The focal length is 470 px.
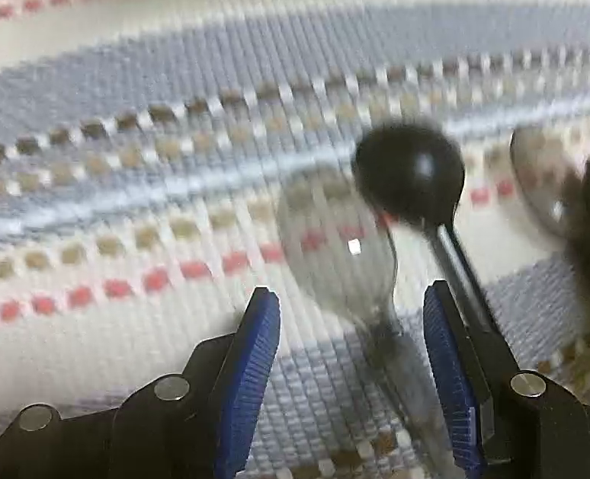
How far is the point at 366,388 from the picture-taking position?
14.1cm

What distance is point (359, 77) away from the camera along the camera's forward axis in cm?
17.2

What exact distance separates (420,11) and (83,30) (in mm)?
146

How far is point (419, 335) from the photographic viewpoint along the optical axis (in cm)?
14.8

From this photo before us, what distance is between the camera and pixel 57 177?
5.72 inches

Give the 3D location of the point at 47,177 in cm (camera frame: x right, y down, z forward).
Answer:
(-8.6, -1.9, 14.5)

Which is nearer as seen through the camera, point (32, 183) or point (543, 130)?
point (32, 183)

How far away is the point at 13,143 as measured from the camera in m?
0.15

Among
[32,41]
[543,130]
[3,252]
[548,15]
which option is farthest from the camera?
[548,15]

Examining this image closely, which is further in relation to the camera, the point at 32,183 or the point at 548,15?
the point at 548,15

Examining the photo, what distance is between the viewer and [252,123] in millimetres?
160

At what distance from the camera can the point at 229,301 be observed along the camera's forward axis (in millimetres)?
143

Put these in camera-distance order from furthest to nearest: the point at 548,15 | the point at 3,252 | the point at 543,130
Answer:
1. the point at 548,15
2. the point at 543,130
3. the point at 3,252

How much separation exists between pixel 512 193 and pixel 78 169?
0.524 ft

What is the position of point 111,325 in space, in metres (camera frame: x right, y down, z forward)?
(-0.057, 0.027, 0.136)

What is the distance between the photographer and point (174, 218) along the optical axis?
0.485ft

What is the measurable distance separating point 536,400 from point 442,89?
0.14 m

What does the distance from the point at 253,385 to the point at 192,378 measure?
0.01 meters

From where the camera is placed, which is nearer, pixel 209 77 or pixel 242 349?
pixel 242 349

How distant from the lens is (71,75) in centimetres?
15.6

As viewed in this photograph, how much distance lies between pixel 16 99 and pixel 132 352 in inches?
4.04

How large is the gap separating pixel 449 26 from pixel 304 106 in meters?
0.08

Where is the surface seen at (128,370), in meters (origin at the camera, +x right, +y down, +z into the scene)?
(-0.051, 0.041, 0.134)
